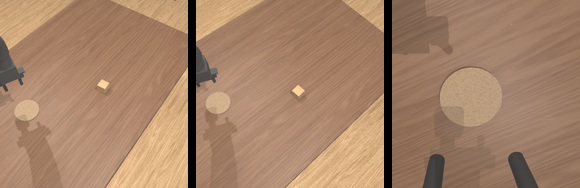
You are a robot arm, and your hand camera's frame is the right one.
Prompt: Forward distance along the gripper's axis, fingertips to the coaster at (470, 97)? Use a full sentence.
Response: Depth-wise, along the approach, the coaster at (470, 97) lies in front of the fingers by 5.9 in.

